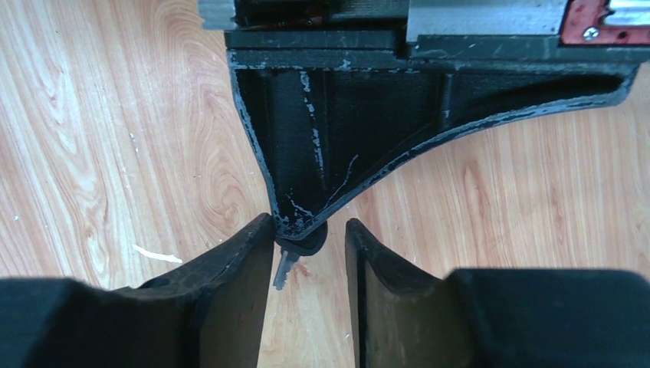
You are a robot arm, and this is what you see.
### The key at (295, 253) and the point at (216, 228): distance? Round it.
0.10 m.

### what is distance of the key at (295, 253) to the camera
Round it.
0.16 m.

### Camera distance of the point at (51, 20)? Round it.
0.20 m.

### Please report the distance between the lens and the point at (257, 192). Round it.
0.24 m.

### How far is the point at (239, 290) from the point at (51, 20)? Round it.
0.22 m.

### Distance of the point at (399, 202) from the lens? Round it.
0.26 m.

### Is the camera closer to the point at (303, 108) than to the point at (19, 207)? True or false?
True.

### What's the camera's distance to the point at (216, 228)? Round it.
0.23 m.

